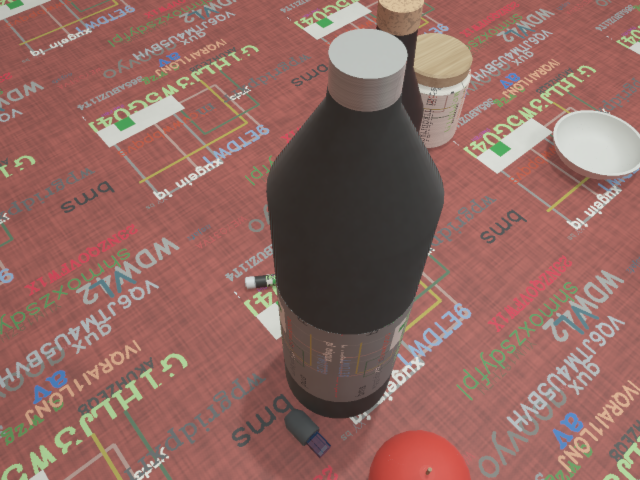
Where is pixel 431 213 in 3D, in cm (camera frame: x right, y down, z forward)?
(5.2, -1.2, 26.2)

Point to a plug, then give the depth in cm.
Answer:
[306,431], 42.6 cm

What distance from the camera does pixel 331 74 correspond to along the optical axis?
0.708 ft

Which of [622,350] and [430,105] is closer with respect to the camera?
[622,350]

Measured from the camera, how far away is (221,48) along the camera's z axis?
2.319ft

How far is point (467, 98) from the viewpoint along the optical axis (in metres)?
0.659

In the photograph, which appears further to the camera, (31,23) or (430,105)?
(31,23)

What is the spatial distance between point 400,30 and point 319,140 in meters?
0.177

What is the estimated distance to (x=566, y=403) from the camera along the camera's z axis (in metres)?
0.455

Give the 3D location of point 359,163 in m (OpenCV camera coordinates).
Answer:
(0.016, -0.032, 0.233)

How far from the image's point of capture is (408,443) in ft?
1.240

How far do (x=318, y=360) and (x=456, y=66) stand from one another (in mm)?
330

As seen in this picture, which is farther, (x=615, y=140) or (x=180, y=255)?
(x=615, y=140)

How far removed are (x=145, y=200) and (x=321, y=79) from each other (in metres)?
0.258

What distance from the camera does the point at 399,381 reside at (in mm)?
464

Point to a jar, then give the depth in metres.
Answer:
(441,84), 0.538 metres

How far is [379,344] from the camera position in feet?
1.115

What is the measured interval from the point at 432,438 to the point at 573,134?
397mm

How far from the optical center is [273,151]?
1.995 ft
